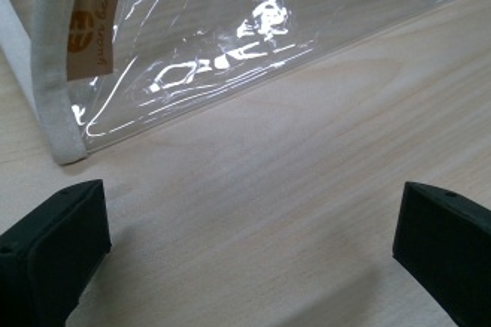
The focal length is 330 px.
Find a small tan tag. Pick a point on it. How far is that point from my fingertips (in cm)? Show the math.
Where the fingertips would meet: pixel (250, 200), depth ≈ 11.4 cm
Small tan tag: pixel (88, 50), depth ≈ 10.2 cm
Forward = object depth - fingertip depth = 10.2 - 11.4 = -1.2 cm
Right of the fingertips ≈ -5.2 cm
Down from the fingertips ≈ -4.8 cm
Distance = sqrt(forward^2 + right^2 + down^2) = sqrt((-1.2)^2 + (-5.2)^2 + (-4.8)^2) = 7.2 cm
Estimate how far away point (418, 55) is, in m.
0.151
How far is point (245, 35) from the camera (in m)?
0.151
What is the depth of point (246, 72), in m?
0.141
